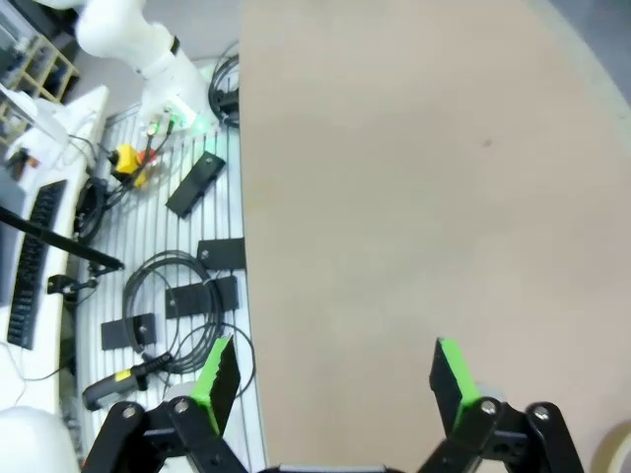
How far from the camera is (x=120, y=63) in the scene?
234.5 centimetres

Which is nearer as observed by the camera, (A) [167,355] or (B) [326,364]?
(B) [326,364]

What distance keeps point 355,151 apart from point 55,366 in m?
0.746

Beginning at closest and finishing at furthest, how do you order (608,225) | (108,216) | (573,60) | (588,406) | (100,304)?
(588,406) < (608,225) < (573,60) < (100,304) < (108,216)

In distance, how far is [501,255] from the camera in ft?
1.288

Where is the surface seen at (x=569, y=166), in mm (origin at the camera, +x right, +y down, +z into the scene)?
(353, -110, 401)

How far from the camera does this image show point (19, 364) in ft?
2.009

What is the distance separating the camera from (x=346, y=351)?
15.87 inches

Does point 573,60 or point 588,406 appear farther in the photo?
point 573,60

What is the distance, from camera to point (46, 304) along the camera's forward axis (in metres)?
0.653

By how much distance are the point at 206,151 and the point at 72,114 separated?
0.565m

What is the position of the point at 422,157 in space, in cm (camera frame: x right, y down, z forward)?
(14.4, -11.9, 45.9)

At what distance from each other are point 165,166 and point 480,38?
28.18 inches

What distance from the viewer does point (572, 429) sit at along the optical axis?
301mm

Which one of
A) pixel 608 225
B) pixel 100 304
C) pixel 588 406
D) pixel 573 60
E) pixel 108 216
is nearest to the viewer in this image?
pixel 588 406

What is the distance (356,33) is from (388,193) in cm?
34.4

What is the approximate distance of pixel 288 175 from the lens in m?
0.501

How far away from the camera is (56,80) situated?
241.1 centimetres

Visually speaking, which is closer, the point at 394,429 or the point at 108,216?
the point at 394,429

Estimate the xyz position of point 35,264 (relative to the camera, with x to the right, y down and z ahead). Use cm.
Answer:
(-69.5, 4.9, 68.7)

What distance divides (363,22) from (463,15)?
0.641 feet

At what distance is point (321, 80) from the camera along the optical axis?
549mm

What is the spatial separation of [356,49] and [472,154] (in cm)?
28.4
